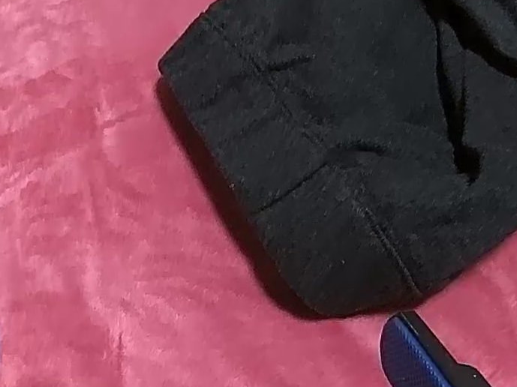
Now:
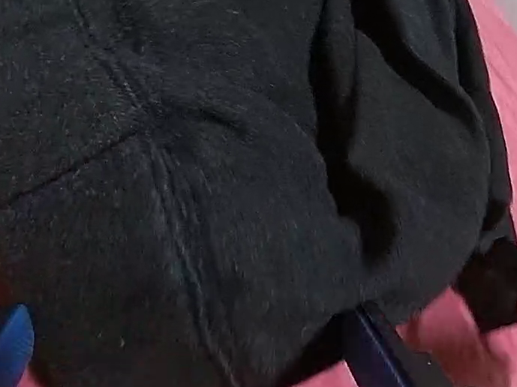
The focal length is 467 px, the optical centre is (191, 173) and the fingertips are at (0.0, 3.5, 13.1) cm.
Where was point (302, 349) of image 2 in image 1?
[442, 242]
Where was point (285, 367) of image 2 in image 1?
[439, 259]
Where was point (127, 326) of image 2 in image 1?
[340, 247]
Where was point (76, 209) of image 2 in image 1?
[303, 204]
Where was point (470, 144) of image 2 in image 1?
out of view
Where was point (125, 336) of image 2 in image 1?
[342, 256]
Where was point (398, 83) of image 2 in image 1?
[500, 78]
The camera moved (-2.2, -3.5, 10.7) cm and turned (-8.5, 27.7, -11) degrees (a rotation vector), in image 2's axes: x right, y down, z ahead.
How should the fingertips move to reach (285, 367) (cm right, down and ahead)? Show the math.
In image 1: (439, 259)
Lens distortion: large, but it has little effect on this depth
Corrected for the turn = (439, 259) rotated by (8.5, -27.7, 11) degrees = (181, 202)
Shift in y = 202 - 367 = -165 px
Pixels from centre = 202 - 173 = 29 px
Depth = (focal length · move down - pixels from centre · move ahead) / shift = (467 · (-3.5) - 29 · 10.7) / (-165) = (-1634.5 - 310.3) / (-165) = -1944.8 / (-165) = 11.8 cm
Right of the camera ≈ 2.6 cm
Down from the camera ≈ 5.3 cm
From the fingertips = (right, down, depth) - fingertips = (2.6, 5.3, 11.8) - (0.0, 3.5, 13.1) = (2.6, 1.8, -1.3) cm
Would the fingertips close on that exact spot? maybe
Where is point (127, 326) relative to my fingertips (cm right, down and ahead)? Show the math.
In image 1: (340, 247)
Lens distortion: small
Corrected for the turn = (340, 247) rotated by (8.5, -27.7, 11) degrees = (100, 180)
Shift in y = 180 - 326 = -146 px
Pixels from centre = 180 - 173 = 7 px
Depth = (focal length · move down - pixels from centre · move ahead) / shift = (467 · (-3.5) - 7 · 10.7) / (-146) = (-1634.5 - 74.9) / (-146) = -1709.4 / (-146) = 11.7 cm
Right of the camera ≈ -1.7 cm
Down from the camera ≈ 4.0 cm
From the fingertips = (right, down, depth) - fingertips = (-1.7, 4.0, 11.7) - (0.0, 3.5, 13.1) = (-1.7, 0.5, -1.4) cm
Would the fingertips close on that exact spot? yes
